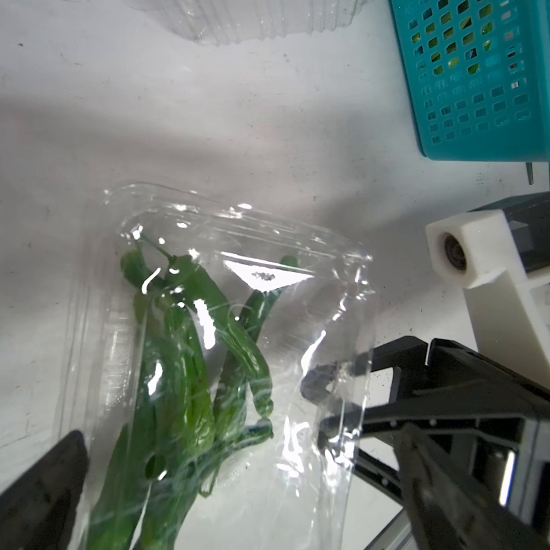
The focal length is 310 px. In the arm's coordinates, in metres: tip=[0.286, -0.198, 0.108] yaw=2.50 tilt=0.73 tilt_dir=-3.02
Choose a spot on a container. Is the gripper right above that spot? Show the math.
Container: at (518, 75)
Where the gripper would land: (166, 383)
Gap right in the picture: about 0.232 m
Gap up in the picture: about 0.179 m
Picture right, in the arm's axes = (cos(yaw), sin(yaw)) = (cos(2.50), sin(2.50)) = (-0.801, 0.598)
Picture up, in the arm's axes = (-sin(yaw), cos(yaw)) = (-0.598, -0.801)
Move = gap right * picture right + gap up * picture up = 0.232 * (-0.801, 0.598) + 0.179 * (-0.598, -0.801) = (-0.293, -0.005) m
Target = tip + move = (0.286, -0.198) + (-0.293, -0.005) = (-0.007, -0.203) m
Distance to move = sqrt((-0.293)^2 + (-0.005)^2) = 0.293 m
Lined up (within 0.02 m)? 0.293 >= 0.02, so no
